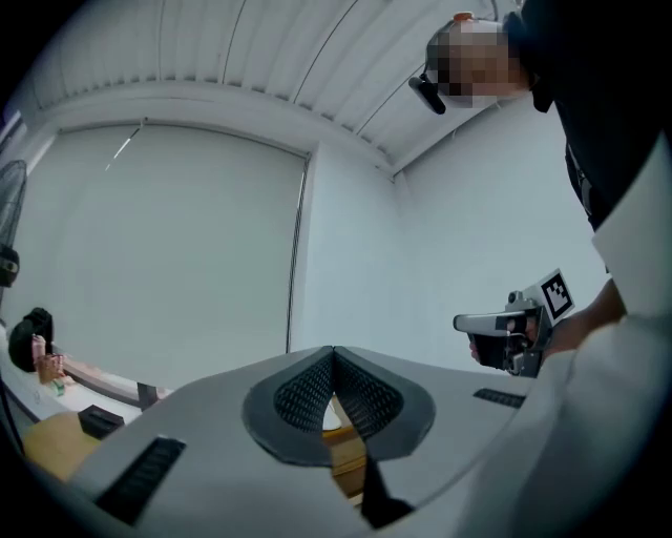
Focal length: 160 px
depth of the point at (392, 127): 132 cm
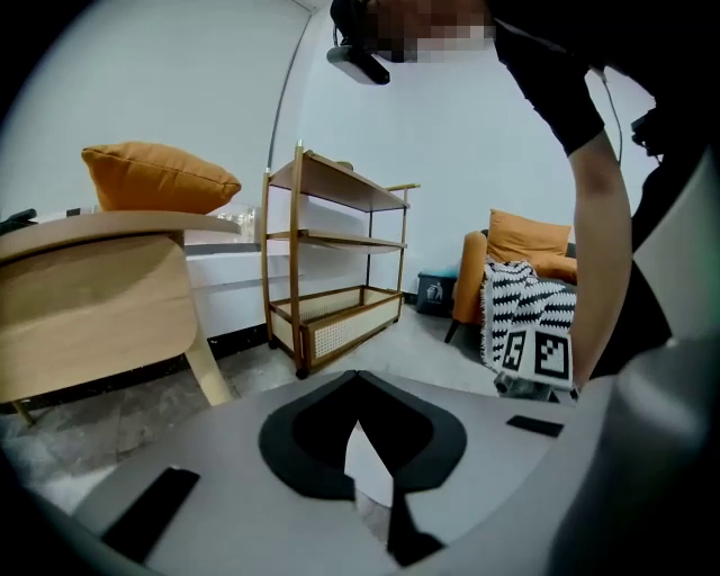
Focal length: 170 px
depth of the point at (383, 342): 77 cm
